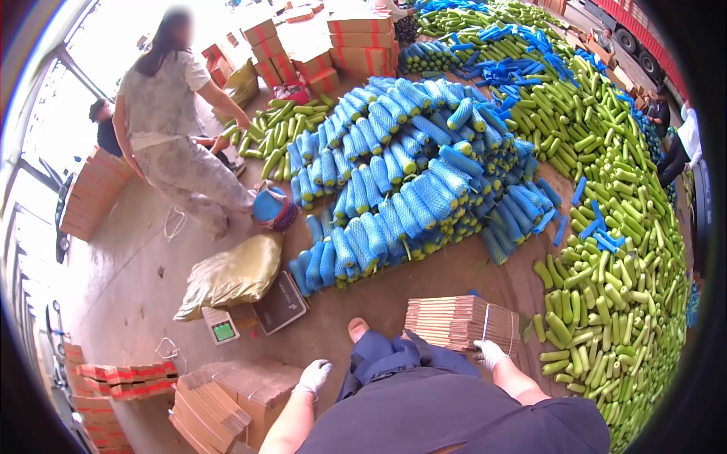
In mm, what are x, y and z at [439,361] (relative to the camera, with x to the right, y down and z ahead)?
(165, 273, 366)

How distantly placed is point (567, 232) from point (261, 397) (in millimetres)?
1867

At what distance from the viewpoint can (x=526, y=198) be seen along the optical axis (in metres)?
0.946

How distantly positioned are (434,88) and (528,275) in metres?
1.168

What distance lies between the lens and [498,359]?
0.404 m

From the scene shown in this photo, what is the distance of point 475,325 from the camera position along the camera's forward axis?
0.573 metres

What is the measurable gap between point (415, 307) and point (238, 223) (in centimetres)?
128.0

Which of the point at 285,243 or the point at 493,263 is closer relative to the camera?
the point at 493,263

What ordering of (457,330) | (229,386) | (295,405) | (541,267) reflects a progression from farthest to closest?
(541,267)
(229,386)
(457,330)
(295,405)

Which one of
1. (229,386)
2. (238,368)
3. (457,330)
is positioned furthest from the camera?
(238,368)

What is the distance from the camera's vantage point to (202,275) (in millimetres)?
1215

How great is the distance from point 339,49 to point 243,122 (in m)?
1.055

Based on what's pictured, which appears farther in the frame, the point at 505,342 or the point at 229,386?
the point at 229,386

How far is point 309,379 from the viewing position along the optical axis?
449 mm

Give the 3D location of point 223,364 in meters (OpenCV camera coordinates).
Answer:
(-0.636, 0.709, 0.838)

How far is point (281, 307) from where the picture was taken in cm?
118.4

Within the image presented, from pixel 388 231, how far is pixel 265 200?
792 mm

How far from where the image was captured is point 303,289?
4.124ft

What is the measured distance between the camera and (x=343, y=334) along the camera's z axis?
1.156 metres

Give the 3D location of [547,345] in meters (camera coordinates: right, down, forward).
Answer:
(1.089, 0.711, 0.812)

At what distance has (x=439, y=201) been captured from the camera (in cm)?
93.8

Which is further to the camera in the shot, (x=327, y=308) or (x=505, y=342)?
(x=327, y=308)

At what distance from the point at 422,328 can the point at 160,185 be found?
52.89 inches
